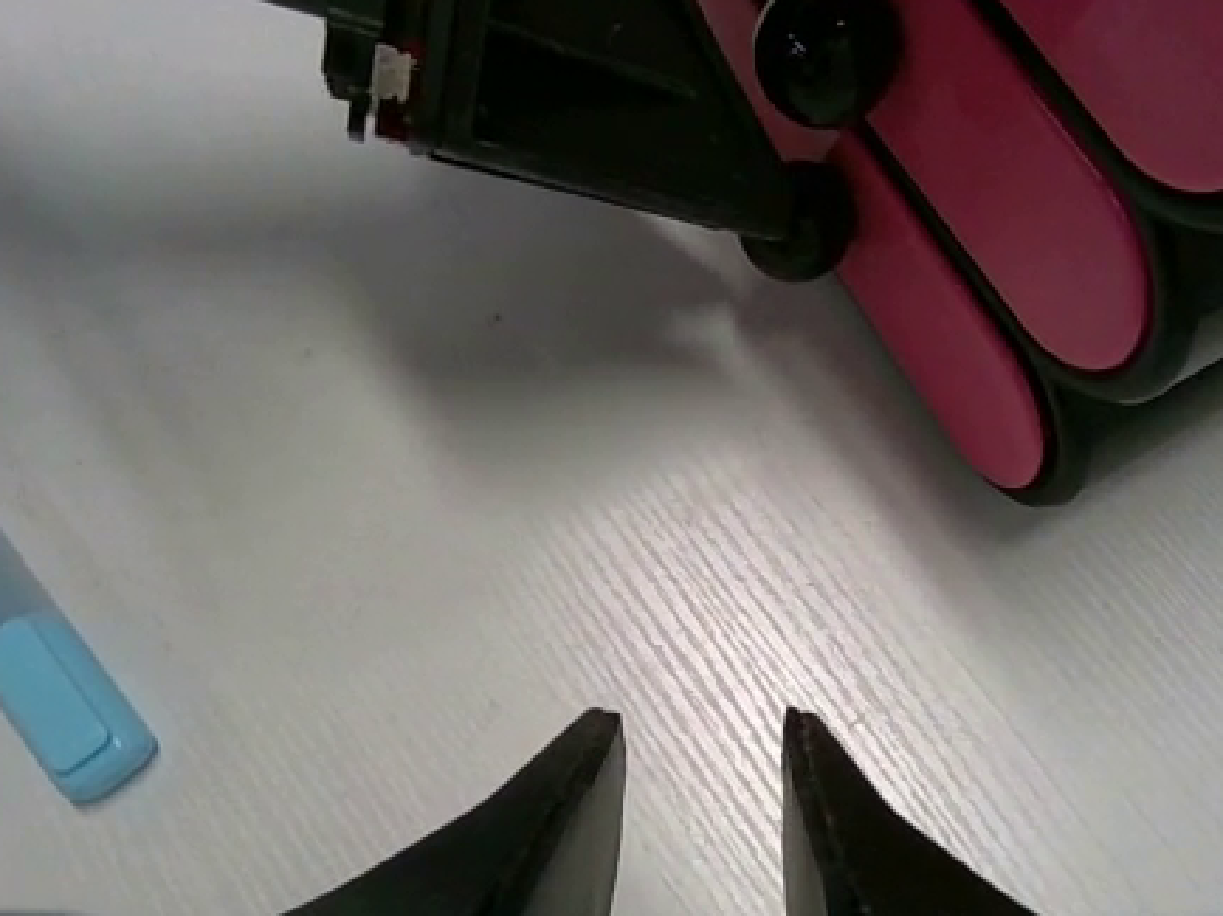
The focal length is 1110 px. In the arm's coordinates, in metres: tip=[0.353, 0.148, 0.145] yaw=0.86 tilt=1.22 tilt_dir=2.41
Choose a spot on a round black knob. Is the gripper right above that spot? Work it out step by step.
Round black knob: at (832, 35)
Spot straight below the gripper: (692, 855)
Gap right in the image ≈ 0.024 m
Gap up in the image ≈ 0.149 m
Image right, in the arm's axes = (cos(yaw), sin(yaw)) = (cos(0.86), sin(0.86)) = (0.652, 0.758)
Image up, in the arm's axes = (-sin(yaw), cos(yaw)) = (-0.758, 0.652)
Move = gap right × image right + gap up × image up = 0.024 × (0.652, 0.758) + 0.149 × (-0.758, 0.652) = (-0.097, 0.115) m
Target = tip + move = (0.353, 0.148) + (-0.097, 0.115) = (0.256, 0.263) m
Distance to move = √((-0.097)² + 0.115²) = 0.150 m
Lined up (within 0.02 m)? 0.150 ≥ 0.02, so no
